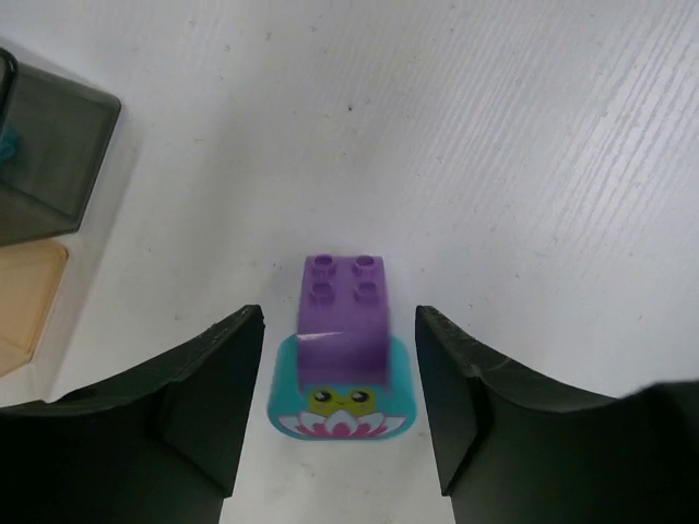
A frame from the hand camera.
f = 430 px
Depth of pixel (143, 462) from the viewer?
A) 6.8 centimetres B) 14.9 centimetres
A

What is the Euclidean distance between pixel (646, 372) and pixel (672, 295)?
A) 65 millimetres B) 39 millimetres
B

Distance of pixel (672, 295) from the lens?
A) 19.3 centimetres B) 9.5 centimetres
A

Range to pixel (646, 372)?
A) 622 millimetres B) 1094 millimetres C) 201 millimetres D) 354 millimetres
C

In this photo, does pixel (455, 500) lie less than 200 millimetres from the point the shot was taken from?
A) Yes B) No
A

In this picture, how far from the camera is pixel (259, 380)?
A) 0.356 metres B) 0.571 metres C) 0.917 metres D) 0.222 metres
D

